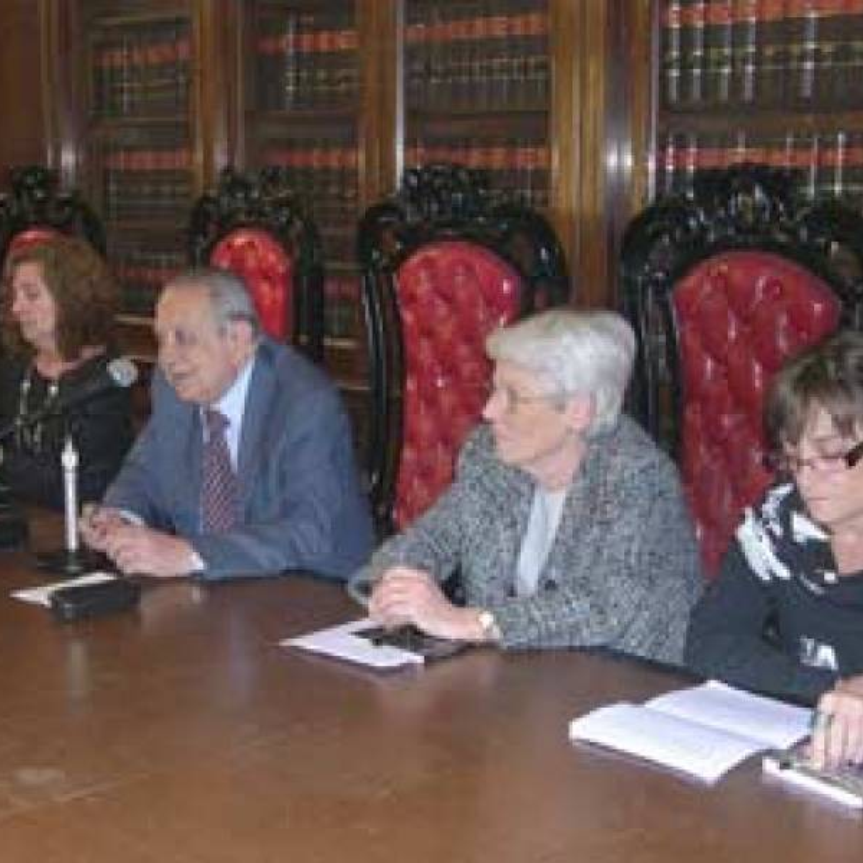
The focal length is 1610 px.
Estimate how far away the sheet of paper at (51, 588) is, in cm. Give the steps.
Edges: (12, 598), (117, 575)
Actual size: about 15.5 cm
Size in pixels = sqrt((117 - 12)^2 + (598 - 575)^2) = 107 px
Depth = focal length * actual size / size in pixels = 1610 * 15.5 / 107 = 233.2 cm
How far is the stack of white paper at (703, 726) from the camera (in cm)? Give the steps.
Edges: (568, 733), (810, 711)
Actual size: about 25.2 cm
Size in pixels = sqrt((810 - 568)^2 + (733 - 711)^2) = 243 px
Depth = focal length * actual size / size in pixels = 1610 * 25.2 / 243 = 167.0 cm
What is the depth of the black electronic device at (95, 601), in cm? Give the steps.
Edges: (50, 607), (140, 590)
Actual size: about 12.5 cm
Size in pixels = sqrt((140 - 50)^2 + (607 - 590)^2) = 92 px
Depth = focal length * actual size / size in pixels = 1610 * 12.5 / 92 = 218.8 cm
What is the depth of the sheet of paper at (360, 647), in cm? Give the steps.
Edges: (299, 635), (422, 664)
Actual size: about 15.8 cm
Size in pixels = sqrt((422 - 299)^2 + (664 - 635)^2) = 126 px
Depth = focal length * actual size / size in pixels = 1610 * 15.8 / 126 = 201.9 cm
